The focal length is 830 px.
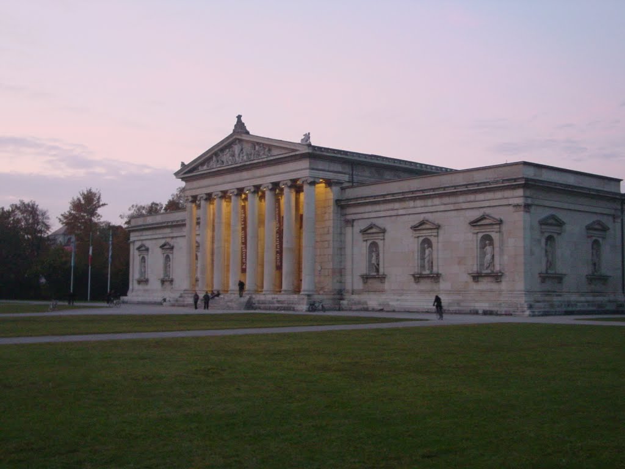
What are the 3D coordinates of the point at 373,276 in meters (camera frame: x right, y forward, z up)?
(5.10, 69.94, -3.51)

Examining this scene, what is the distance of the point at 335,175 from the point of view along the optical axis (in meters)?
72.6

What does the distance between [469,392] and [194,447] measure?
697cm

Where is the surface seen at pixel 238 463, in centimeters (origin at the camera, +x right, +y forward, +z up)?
(-96, 1083, -298)

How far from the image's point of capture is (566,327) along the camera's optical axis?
130 ft

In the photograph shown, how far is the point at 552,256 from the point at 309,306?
775 inches

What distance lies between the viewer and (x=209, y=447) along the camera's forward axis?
460 inches

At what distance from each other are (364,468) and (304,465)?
0.77 m

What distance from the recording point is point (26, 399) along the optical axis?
615 inches

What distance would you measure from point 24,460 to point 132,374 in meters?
8.47

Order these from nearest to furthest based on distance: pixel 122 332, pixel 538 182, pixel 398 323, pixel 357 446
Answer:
pixel 357 446
pixel 122 332
pixel 398 323
pixel 538 182

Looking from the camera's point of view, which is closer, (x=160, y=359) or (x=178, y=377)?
(x=178, y=377)

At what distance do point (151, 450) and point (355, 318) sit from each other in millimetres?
40144

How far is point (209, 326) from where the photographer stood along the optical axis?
41156 millimetres

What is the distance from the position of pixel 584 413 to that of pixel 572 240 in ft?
160

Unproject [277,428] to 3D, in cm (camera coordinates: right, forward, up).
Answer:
(-55, 1304, -303)

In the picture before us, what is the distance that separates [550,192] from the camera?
2331 inches

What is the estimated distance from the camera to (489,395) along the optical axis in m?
16.4

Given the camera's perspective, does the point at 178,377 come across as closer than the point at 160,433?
No

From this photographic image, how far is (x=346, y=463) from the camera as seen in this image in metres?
10.8

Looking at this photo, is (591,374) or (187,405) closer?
(187,405)

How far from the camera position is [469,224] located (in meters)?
61.7

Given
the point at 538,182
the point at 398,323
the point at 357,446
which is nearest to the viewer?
the point at 357,446
